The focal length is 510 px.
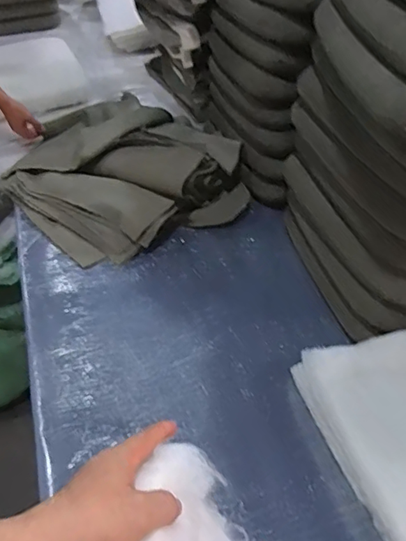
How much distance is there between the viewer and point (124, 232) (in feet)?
3.650

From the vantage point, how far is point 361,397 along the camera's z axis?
858mm

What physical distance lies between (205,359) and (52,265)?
405mm

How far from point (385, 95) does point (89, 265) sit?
67.1 cm

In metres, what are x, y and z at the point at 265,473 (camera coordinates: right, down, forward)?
(0.094, 0.316, 0.818)

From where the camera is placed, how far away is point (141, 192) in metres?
1.155

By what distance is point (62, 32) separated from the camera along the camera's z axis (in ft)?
7.280

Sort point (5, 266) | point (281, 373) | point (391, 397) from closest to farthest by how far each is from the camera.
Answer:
point (391, 397), point (281, 373), point (5, 266)

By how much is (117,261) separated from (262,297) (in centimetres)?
32.0

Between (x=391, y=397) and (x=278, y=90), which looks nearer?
(x=391, y=397)

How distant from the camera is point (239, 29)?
1.192 metres

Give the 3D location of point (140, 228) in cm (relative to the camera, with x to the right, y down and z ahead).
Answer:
(-14.0, -9.2, 111.6)

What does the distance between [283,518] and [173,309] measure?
0.429 m

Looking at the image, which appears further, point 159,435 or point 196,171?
point 196,171

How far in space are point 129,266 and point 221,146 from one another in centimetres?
40.0

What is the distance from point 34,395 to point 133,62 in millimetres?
1460

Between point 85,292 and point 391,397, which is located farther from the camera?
point 85,292

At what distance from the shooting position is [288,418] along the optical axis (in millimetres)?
882

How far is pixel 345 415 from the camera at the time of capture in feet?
2.807

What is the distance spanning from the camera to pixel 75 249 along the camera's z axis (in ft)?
3.659

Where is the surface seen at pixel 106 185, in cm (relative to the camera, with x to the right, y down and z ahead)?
(-22.9, -20.2, 118.9)

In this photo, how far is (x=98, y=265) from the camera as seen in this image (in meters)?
1.101

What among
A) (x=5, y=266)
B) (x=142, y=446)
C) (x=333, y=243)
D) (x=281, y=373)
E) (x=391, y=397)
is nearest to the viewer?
(x=142, y=446)
